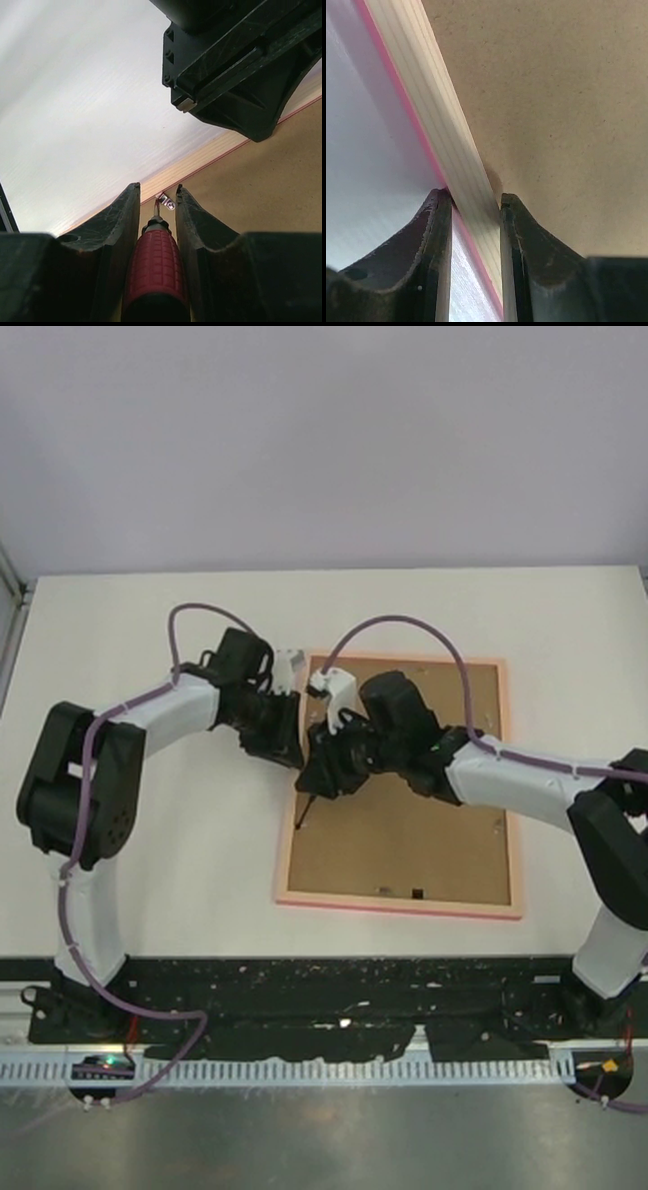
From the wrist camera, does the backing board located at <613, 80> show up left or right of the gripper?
Right.
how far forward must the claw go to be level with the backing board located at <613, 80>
~4.4 centimeters.
